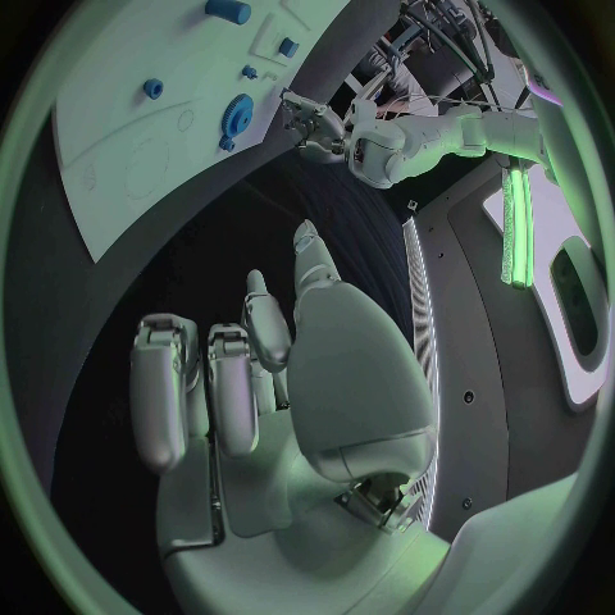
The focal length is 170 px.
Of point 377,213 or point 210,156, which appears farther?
point 377,213

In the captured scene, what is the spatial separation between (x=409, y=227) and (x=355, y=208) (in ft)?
5.50

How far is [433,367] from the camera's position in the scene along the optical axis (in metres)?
1.25

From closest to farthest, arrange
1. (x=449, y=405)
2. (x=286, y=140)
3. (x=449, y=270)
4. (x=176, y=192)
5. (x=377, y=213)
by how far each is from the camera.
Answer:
(x=176, y=192) → (x=286, y=140) → (x=449, y=405) → (x=449, y=270) → (x=377, y=213)

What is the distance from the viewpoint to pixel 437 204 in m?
2.06

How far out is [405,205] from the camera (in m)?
2.50

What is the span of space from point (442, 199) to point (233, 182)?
3.07 meters

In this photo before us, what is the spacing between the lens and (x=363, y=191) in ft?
6.04

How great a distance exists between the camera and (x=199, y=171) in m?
0.22

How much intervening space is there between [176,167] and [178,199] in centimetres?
7.2

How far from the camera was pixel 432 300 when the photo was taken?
1.57m

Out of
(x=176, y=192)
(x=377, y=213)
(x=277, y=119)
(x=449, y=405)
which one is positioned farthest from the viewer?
(x=377, y=213)

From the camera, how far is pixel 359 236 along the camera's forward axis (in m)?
1.36

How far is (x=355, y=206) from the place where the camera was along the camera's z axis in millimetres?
1517

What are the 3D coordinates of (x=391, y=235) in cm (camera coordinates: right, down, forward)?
(115.8, -74.9, 199.7)

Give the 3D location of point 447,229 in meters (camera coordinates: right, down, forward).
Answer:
(1.920, -0.814, 1.712)

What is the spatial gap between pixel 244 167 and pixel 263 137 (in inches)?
3.28

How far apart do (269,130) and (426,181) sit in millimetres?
3002

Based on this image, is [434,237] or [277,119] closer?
[277,119]

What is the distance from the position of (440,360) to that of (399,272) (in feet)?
2.94

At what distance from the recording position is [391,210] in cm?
244.6

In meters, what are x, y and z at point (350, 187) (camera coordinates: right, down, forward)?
(0.504, -1.001, 1.605)
